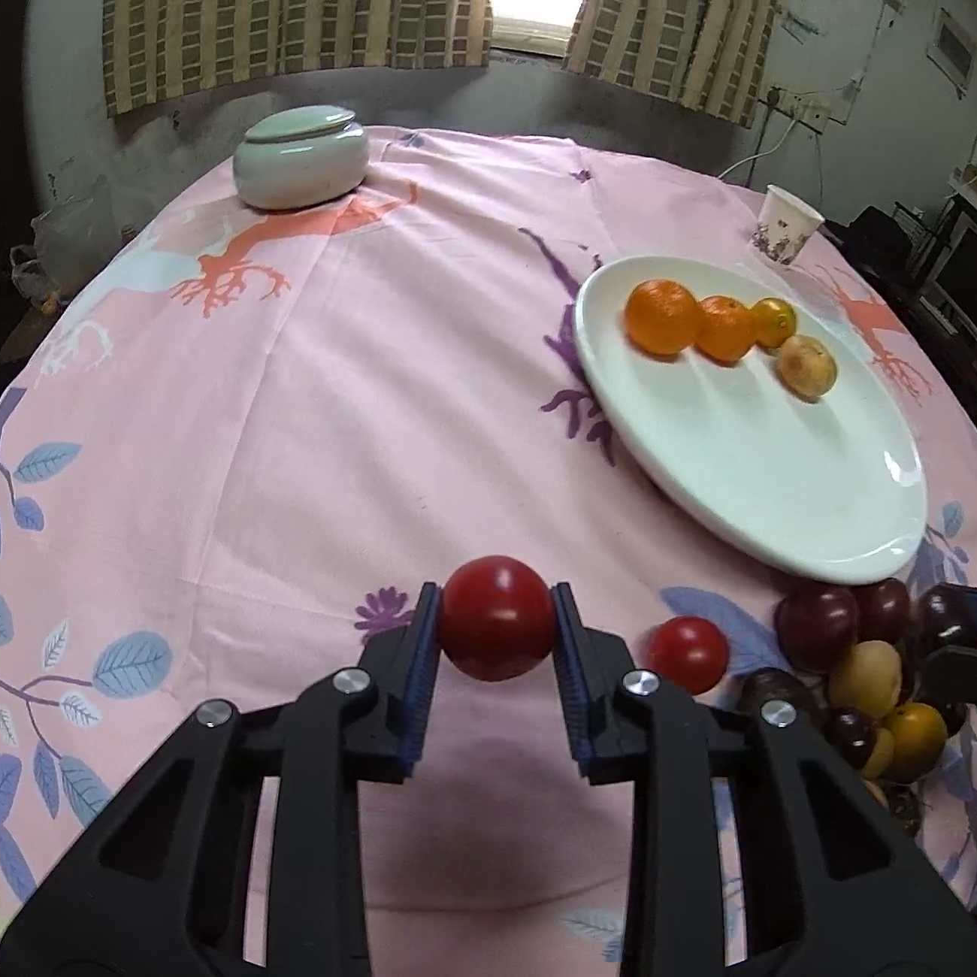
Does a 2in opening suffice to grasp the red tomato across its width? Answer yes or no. Yes.
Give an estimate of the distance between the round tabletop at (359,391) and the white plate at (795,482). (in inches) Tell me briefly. That's roughly 9.5in.
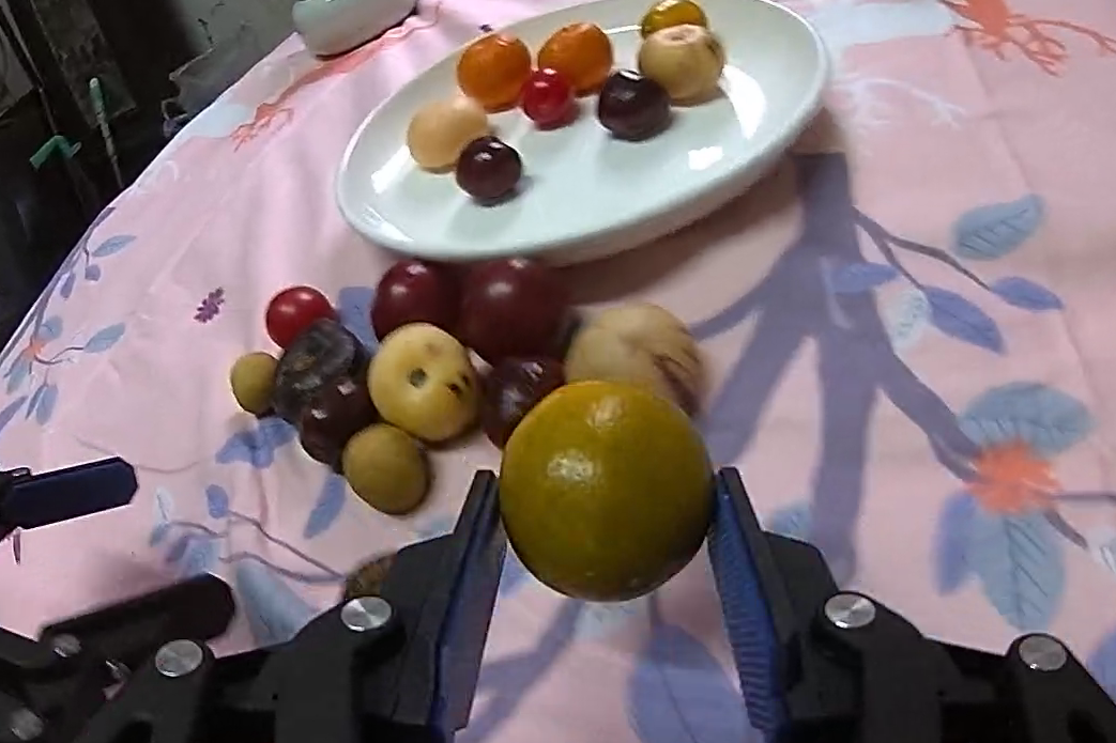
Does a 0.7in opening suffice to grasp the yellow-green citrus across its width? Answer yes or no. No.
